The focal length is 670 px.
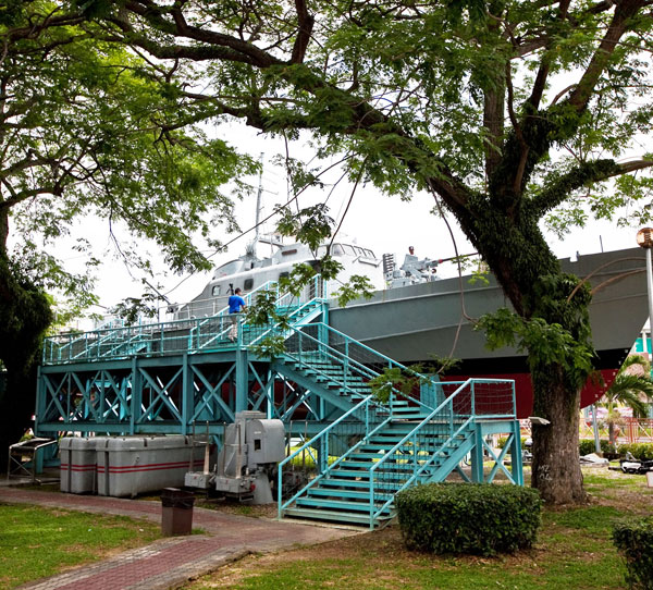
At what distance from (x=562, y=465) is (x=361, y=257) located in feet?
36.3

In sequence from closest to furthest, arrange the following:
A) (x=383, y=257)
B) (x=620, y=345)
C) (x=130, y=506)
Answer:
(x=130, y=506) → (x=620, y=345) → (x=383, y=257)

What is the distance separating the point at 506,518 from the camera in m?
7.78

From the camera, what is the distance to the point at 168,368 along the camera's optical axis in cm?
1805

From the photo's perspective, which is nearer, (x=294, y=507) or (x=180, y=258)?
(x=294, y=507)

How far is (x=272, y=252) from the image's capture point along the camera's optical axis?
25.0 m

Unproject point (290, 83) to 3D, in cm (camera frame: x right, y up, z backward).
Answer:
(-52, 303, -959)

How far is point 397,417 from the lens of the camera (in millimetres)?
12531

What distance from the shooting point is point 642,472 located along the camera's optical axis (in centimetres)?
1856

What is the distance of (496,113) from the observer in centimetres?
1288

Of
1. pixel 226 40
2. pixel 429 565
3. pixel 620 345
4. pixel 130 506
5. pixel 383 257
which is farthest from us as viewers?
pixel 383 257

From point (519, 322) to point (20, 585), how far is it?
22.1 feet

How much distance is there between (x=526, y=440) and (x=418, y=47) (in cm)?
2338

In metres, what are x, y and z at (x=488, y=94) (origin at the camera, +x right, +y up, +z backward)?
(3.06, 3.80, -12.66)

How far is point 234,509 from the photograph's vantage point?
12094 mm

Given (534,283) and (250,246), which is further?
(250,246)

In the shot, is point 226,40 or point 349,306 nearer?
point 226,40

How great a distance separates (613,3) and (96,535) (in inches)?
452

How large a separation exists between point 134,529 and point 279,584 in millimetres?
3982

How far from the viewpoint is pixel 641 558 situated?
5.64m

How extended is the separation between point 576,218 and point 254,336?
8194 mm

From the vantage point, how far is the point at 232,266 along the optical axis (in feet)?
81.0

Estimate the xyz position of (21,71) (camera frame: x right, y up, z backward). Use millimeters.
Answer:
(-5428, 3977, -11891)
